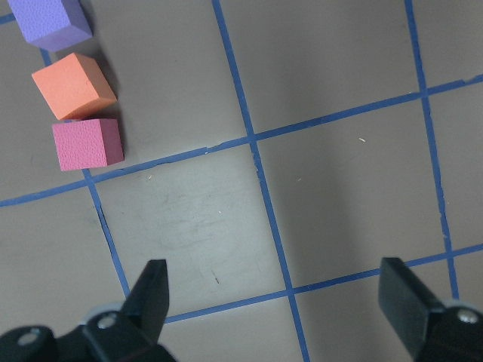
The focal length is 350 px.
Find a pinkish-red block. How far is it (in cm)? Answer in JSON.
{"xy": [87, 143], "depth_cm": 43.9}
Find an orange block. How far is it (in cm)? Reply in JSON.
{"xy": [72, 84], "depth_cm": 42.7}
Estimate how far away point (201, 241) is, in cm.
52.1
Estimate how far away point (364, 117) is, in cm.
48.5
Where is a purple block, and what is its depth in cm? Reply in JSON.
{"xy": [53, 26], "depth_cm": 41.0}
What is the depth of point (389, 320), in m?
0.134
